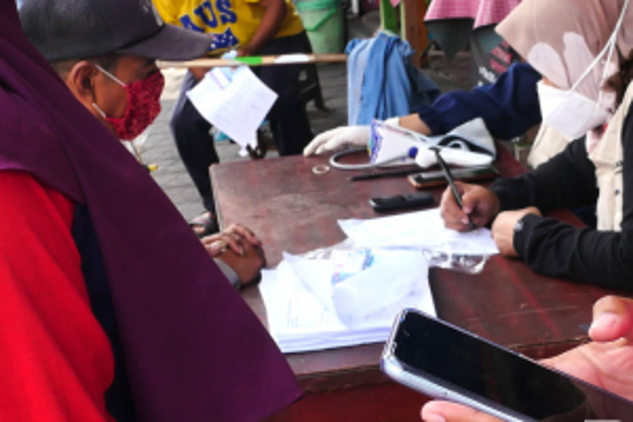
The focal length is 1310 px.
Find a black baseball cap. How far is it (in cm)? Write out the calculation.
Location: (102, 17)
Endpoints: (24, 1), (209, 43)
Apparent span = √((209 - 24)² + (43 - 1)²) = 190 px
Real span ≈ 22.2 cm
Distance from the camera = focal length · real span / apparent span = 1310 · 22.2 / 190 = 153.1 cm
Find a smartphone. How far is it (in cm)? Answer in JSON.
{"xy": [505, 385], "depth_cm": 75.9}
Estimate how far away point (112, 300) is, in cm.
68.2
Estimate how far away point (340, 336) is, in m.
1.12
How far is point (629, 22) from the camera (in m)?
1.48
